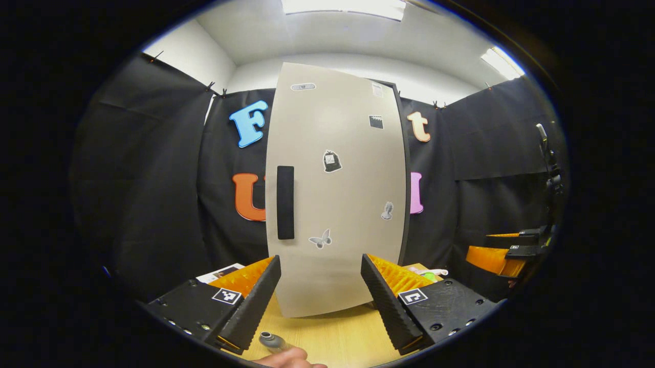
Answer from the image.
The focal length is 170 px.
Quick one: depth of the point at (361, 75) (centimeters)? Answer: roughly 93.7 cm
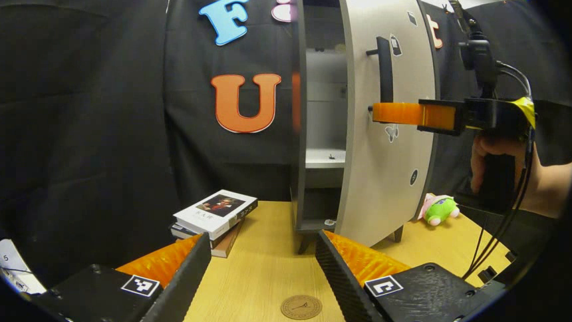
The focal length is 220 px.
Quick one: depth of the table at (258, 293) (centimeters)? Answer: roughly 43.0 cm
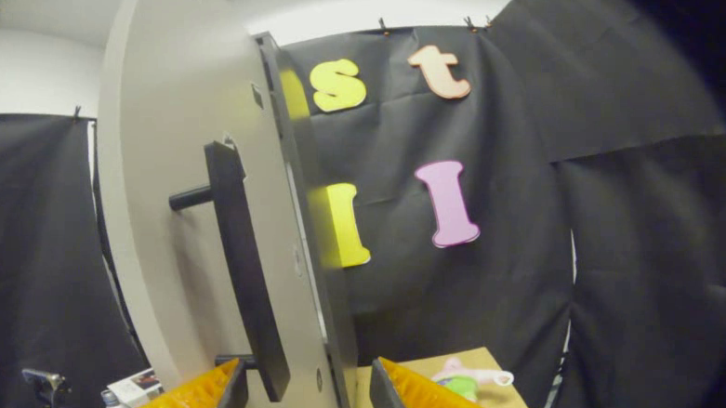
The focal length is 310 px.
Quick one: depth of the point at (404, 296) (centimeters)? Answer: roughly 86.7 cm
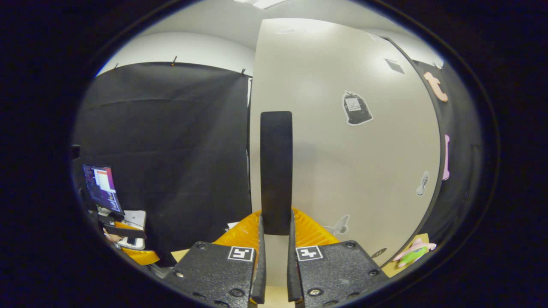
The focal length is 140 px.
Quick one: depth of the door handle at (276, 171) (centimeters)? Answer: roughly 12.1 cm
